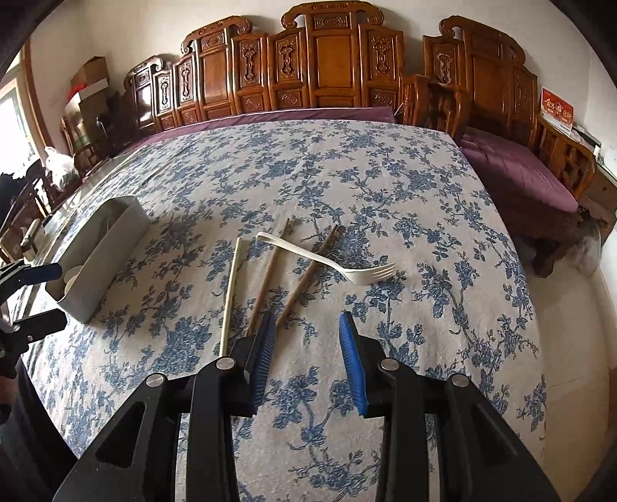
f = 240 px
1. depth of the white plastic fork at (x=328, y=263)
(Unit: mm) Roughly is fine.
Roughly 224 millimetres
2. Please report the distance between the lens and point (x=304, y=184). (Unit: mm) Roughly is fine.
Roughly 339 millimetres
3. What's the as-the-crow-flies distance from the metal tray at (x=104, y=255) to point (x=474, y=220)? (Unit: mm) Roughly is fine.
Roughly 506 millimetres
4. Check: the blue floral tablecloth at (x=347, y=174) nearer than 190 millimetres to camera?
No
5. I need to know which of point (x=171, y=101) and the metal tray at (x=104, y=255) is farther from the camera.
Point (x=171, y=101)
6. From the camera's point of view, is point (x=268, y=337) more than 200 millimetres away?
No
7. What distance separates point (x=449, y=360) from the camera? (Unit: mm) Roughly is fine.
Roughly 160 millimetres
